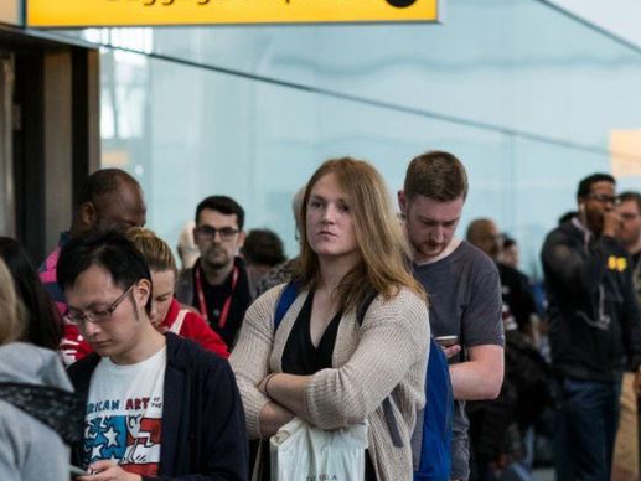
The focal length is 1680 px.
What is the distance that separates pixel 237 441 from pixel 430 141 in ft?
28.6

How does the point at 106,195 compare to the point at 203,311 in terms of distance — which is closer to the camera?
the point at 106,195

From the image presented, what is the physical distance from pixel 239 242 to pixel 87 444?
390cm

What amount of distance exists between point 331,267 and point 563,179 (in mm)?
11993

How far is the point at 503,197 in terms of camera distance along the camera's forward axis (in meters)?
14.2

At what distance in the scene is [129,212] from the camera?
5911 mm

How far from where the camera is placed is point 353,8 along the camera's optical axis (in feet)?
22.1

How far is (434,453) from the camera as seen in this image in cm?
448

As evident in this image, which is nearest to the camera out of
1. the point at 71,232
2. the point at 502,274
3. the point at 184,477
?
the point at 184,477

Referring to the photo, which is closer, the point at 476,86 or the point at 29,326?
the point at 29,326

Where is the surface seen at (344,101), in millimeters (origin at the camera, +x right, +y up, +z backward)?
(153, 908, -10920)

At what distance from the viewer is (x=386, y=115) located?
11583mm

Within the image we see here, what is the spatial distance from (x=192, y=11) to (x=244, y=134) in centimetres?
295

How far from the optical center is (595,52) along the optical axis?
16292mm

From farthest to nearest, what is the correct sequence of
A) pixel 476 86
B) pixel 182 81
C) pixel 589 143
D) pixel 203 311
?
pixel 589 143 → pixel 476 86 → pixel 182 81 → pixel 203 311

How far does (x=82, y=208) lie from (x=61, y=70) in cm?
251

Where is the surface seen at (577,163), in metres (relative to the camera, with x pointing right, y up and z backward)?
(2.53, 0.76, -16.46)

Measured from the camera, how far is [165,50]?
29.3 feet

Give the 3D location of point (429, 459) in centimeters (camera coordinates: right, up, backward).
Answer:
(29, -58, -447)

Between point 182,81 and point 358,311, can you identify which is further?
point 182,81

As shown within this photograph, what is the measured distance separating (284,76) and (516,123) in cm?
466

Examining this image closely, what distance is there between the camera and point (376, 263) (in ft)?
13.9

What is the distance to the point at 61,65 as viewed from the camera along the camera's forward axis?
833 cm
